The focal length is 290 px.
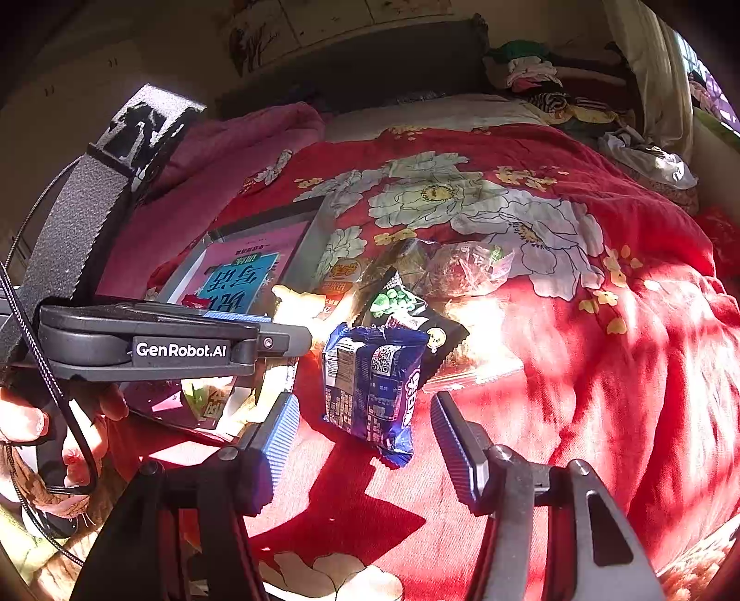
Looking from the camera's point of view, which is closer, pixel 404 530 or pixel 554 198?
pixel 404 530

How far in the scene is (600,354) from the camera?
0.430 ft

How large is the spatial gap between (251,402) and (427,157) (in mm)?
447

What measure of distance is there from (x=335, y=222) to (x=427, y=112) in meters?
0.916

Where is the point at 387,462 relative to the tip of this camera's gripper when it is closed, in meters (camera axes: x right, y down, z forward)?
(0.010, 0.038, 0.011)

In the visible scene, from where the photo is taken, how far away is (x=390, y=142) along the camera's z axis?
0.541 metres

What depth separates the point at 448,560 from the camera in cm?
9.5

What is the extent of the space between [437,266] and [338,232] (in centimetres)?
17.5

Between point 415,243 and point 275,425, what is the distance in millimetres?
155

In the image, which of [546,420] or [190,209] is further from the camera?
[190,209]

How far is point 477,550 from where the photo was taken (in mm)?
93

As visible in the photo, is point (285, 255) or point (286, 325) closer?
point (286, 325)

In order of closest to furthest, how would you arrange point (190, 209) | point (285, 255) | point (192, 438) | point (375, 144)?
point (192, 438), point (285, 255), point (190, 209), point (375, 144)

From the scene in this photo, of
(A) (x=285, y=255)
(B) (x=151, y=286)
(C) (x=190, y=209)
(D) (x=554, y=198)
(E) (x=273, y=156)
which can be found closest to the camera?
(D) (x=554, y=198)

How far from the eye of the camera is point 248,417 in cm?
15.5

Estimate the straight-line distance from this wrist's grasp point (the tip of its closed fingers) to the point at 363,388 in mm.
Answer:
12

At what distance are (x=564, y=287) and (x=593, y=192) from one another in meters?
0.172

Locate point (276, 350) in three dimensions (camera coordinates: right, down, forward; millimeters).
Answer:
(-47, 14, 144)

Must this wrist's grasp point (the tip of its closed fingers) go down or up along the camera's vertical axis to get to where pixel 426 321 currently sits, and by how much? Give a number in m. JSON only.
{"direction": "up", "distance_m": 0.037}

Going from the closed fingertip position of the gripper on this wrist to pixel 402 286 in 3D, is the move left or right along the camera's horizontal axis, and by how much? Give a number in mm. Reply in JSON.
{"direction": "right", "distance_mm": 20}

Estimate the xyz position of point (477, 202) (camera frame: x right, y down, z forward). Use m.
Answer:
(0.109, -0.118, 0.245)

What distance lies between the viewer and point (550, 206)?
20.6 centimetres

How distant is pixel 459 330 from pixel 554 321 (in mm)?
85

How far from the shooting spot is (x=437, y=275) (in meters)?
0.177

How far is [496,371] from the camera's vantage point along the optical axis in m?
0.153

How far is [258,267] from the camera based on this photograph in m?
0.315

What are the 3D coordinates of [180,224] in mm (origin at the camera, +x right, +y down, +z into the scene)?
(-372, -199, 456)
